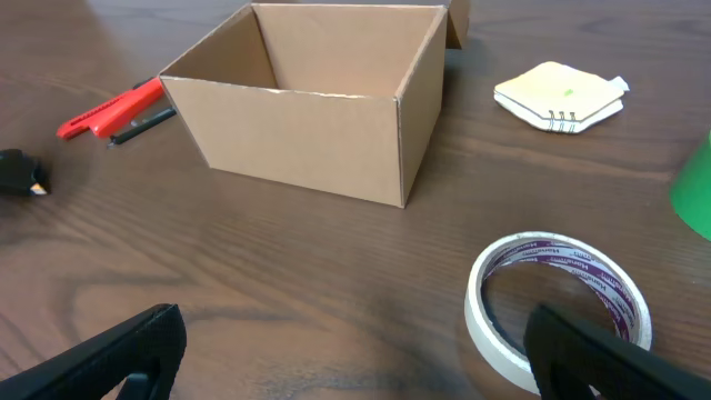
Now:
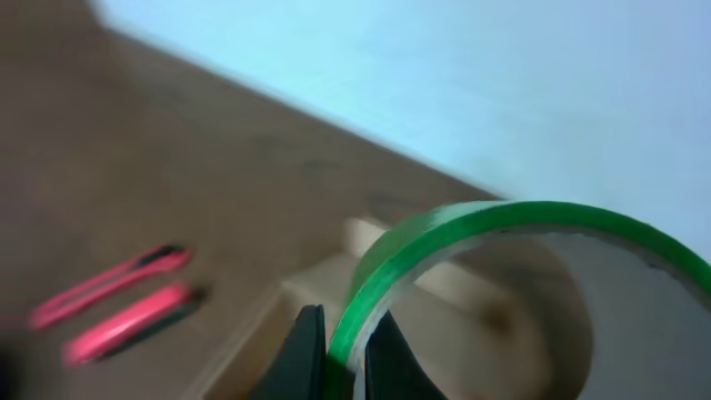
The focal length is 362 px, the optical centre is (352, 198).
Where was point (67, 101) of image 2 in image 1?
[54, 35]
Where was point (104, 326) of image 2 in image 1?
[110, 106]
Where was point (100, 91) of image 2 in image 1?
[82, 24]
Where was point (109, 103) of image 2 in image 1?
[91, 27]
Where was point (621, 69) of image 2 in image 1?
out of view
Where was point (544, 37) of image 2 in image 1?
out of view
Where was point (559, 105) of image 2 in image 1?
out of view
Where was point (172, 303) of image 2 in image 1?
hidden
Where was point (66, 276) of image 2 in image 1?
[75, 114]
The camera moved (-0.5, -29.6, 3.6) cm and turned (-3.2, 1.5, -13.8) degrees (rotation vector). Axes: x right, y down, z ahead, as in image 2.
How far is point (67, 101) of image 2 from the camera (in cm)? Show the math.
In image 1: (54, 35)
Lens distortion: small
Without the rotation = (54, 35) rotated by (3.2, -1.5, 13.8) degrees = (81, -66)
Shift in y = -66 - 101 = -167 px
Pixels from centre = -66 - 198 = -264 px
Depth = (focal length * move down - pixels from centre * move ahead) / shift = (362 * (-29.6) - (-264) * 3.6) / (-167) = (-10715.2 - (-950.4)) / (-167) = -9764.8 / (-167) = 58.5 cm
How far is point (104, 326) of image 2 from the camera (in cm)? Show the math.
In image 1: (110, 106)
Lens distortion: small
Without the rotation = (110, 106) rotated by (3.2, -1.5, 13.8) degrees = (124, 24)
Shift in y = 24 - 326 = -302 px
Pixels from centre = 24 - 198 = -174 px
Depth = (focal length * move down - pixels from centre * move ahead) / shift = (362 * (-29.6) - (-174) * 3.6) / (-302) = (-10715.2 - (-626.4)) / (-302) = -10088.8 / (-302) = 33.4 cm
